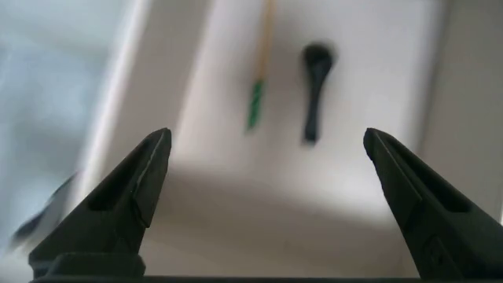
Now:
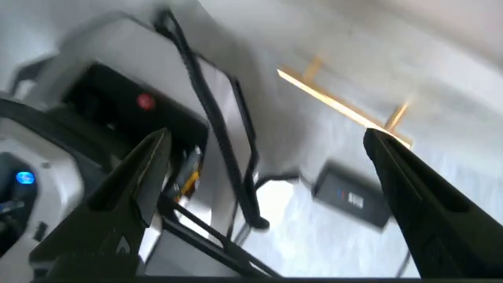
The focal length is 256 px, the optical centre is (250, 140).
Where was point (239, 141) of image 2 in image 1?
out of view
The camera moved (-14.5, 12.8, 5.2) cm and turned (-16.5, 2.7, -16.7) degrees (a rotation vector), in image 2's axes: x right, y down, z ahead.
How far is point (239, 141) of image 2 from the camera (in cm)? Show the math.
Same point in image 1: out of view, so can't triangulate
Depth ≈ 48.9 cm
